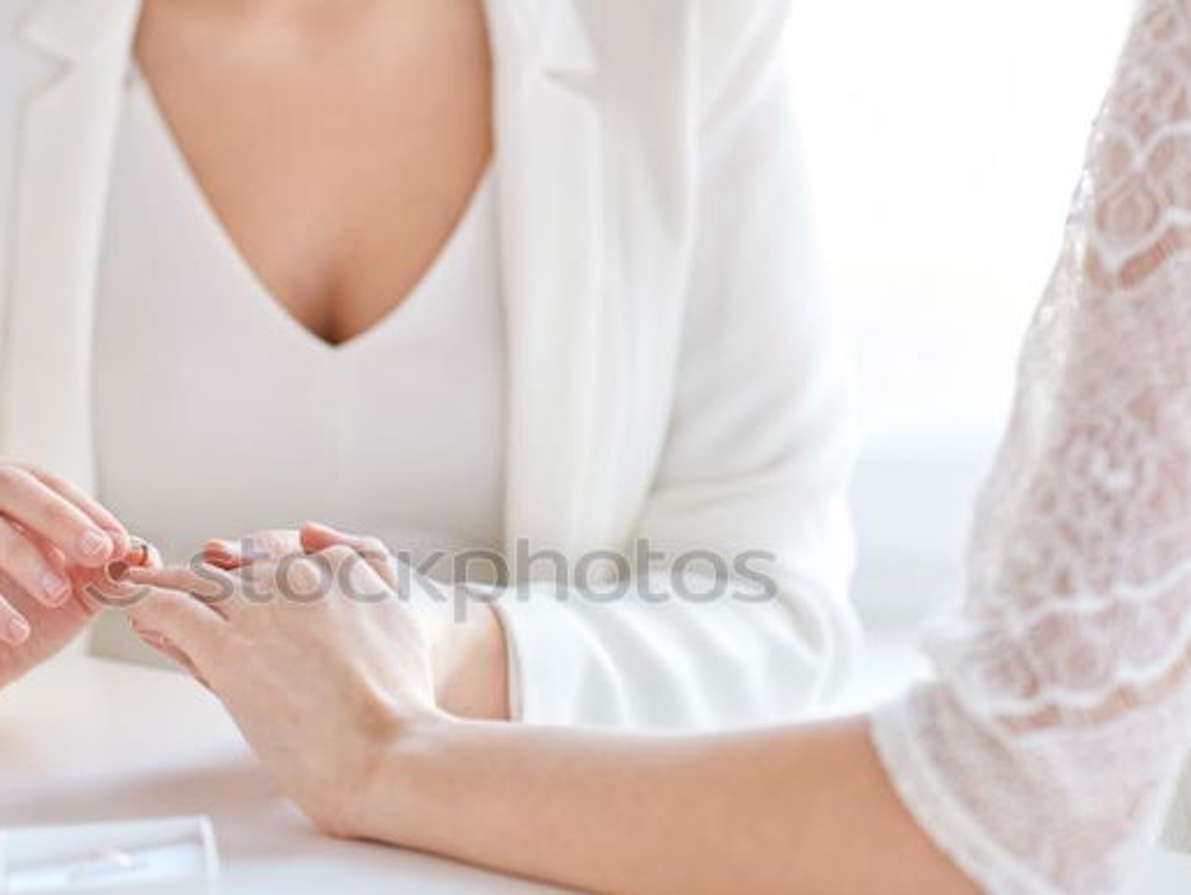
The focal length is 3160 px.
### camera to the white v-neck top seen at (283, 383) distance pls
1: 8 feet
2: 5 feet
2: 5 feet

